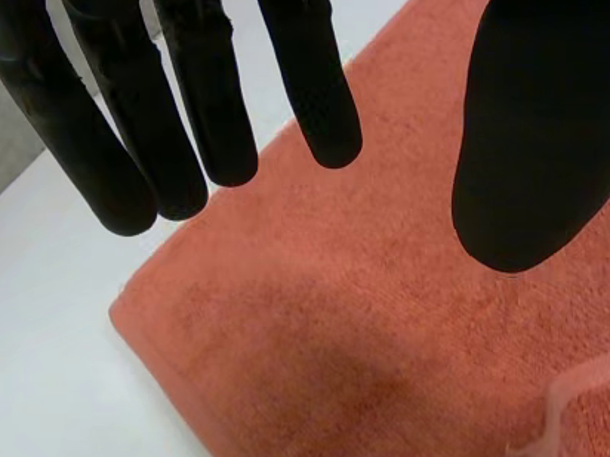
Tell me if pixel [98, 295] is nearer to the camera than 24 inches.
Yes.

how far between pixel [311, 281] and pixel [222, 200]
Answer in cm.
~11.0 centimetres.

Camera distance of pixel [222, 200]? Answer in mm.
~378 millimetres.

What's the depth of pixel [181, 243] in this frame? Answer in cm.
~37.1 centimetres.

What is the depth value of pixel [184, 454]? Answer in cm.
~26.7 centimetres.

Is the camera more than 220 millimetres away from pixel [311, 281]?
Yes.

